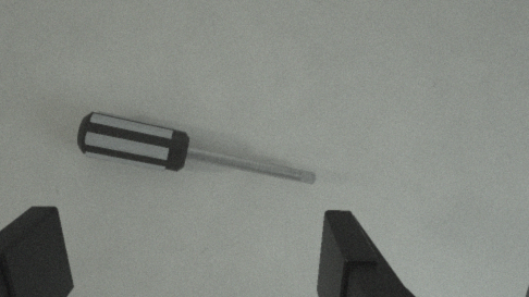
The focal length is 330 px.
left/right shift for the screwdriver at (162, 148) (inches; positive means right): -1.3
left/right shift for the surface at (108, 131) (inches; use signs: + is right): -2.3
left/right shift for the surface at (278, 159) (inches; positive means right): +1.3
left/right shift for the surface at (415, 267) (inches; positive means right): +5.2
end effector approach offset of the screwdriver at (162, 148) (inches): 3.6
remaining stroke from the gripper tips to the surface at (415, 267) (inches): 4.7
